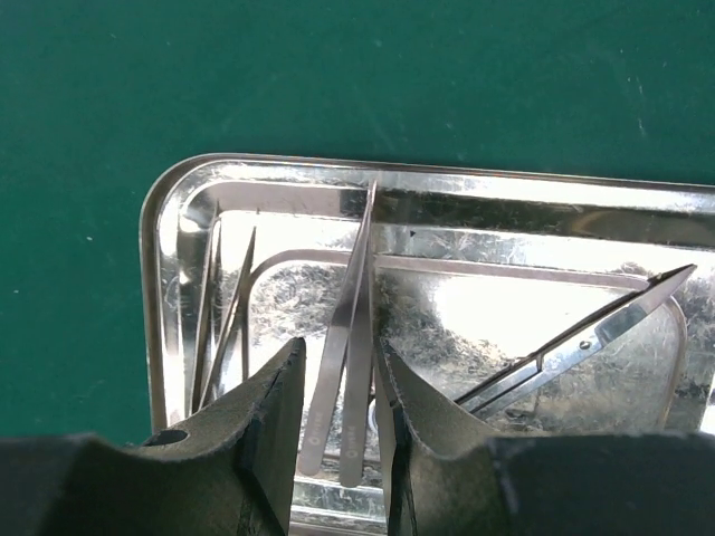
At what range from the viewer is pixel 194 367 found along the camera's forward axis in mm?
185

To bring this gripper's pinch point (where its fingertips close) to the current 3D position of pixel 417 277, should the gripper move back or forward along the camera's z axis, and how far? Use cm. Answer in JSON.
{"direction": "forward", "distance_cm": 1.9}

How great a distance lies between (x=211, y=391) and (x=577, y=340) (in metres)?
0.152

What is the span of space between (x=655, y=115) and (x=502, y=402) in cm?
11.7

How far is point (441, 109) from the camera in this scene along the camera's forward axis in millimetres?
152

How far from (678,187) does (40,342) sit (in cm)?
26.6

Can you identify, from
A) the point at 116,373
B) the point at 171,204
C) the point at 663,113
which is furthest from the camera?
the point at 116,373

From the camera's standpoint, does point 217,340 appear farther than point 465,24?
Yes

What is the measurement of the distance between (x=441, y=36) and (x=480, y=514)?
0.150m

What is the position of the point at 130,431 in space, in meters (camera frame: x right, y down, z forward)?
(-0.109, 0.074, 0.200)

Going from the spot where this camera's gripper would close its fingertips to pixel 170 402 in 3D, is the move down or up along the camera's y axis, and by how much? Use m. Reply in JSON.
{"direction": "down", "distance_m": 0.034}

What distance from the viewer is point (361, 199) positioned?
0.531 ft

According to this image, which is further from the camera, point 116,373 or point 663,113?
point 116,373

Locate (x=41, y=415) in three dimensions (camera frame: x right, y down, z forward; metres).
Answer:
(-0.153, 0.068, 0.204)

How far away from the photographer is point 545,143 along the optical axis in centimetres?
15.1

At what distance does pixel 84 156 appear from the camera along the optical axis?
0.172 m

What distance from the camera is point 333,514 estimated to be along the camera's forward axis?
0.646ft

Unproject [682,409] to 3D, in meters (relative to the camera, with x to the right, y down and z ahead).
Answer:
(0.123, 0.053, 0.167)

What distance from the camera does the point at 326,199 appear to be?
163 millimetres

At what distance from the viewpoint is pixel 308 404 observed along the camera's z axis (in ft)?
0.598

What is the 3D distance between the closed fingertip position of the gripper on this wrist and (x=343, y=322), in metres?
0.023

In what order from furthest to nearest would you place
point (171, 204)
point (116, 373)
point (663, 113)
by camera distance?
1. point (116, 373)
2. point (171, 204)
3. point (663, 113)

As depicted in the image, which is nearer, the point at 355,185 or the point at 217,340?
the point at 355,185

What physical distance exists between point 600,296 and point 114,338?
0.201 m

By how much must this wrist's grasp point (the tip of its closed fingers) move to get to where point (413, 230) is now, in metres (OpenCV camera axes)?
(0.026, -0.040, 0.015)

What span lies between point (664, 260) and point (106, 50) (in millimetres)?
219

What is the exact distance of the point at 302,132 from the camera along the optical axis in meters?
0.159
